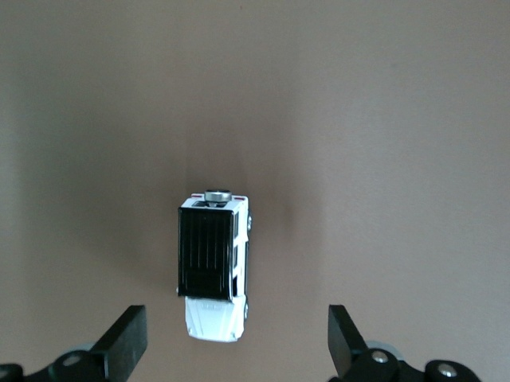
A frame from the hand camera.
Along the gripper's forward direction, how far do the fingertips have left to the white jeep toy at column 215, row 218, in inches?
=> 2.6 inches
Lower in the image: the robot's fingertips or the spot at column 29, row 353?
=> the spot at column 29, row 353
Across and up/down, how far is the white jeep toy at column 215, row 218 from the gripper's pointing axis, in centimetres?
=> 2.1 centimetres left; 3.9 centimetres up
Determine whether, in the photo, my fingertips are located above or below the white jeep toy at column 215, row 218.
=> below
